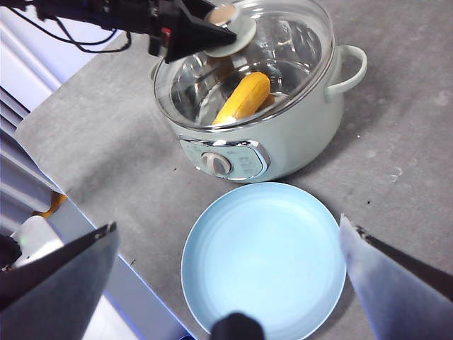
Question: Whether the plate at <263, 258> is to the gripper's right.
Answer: yes

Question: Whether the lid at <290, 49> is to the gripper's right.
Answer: yes

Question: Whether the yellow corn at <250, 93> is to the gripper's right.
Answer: yes

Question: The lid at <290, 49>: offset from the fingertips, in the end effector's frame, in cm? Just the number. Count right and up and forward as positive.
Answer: (8.8, 6.6, 39.2)

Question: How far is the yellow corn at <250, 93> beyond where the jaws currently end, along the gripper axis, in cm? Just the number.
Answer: 34.3

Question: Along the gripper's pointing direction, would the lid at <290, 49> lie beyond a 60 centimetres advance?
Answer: no

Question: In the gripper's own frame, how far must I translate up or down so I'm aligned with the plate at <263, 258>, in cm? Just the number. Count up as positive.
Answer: -17.4

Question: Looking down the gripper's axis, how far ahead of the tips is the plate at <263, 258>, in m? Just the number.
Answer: 0.212

